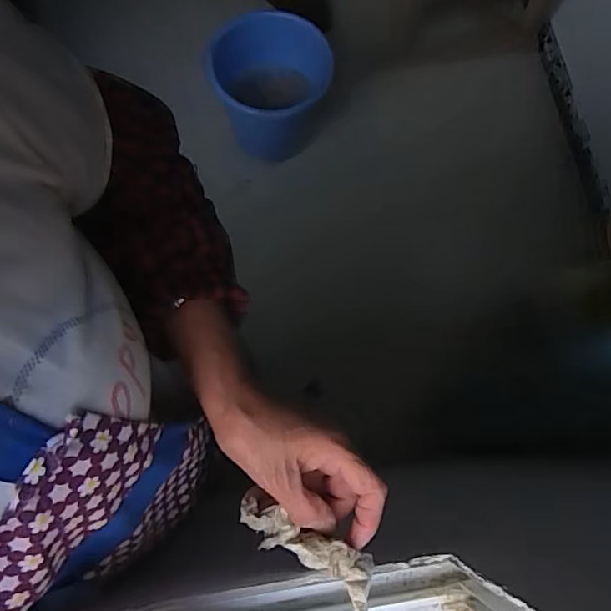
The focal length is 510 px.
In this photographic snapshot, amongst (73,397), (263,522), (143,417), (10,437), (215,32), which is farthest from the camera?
(215,32)

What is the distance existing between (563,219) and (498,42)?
557mm

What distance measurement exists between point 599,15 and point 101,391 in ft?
5.327

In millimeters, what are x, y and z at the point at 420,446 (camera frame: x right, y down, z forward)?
(266, 327, 1184)

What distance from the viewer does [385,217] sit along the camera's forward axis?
5.436ft

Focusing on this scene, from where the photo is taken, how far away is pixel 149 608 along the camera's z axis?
30.9 centimetres

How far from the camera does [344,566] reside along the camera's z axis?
30.7 centimetres

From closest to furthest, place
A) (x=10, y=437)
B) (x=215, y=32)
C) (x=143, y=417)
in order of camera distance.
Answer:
(x=10, y=437) → (x=143, y=417) → (x=215, y=32)

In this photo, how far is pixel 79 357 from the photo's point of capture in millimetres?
222

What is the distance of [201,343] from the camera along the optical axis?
334mm

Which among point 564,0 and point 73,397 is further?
point 564,0

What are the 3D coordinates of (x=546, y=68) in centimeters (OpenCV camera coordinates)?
(70.8, -69.8, 150.8)

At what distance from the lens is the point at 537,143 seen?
5.116 feet

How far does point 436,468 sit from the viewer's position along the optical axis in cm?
118.1

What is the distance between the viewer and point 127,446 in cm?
24.5

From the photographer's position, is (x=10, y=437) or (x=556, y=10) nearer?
(x=10, y=437)

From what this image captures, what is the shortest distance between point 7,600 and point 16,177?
0.189 m

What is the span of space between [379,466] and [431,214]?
2.707 feet

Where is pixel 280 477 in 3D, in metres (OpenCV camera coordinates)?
(-0.015, 0.103, 0.307)

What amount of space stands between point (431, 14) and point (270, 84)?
53.3cm

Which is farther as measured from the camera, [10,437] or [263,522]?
[263,522]

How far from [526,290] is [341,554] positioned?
1172mm

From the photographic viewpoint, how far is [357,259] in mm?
1771
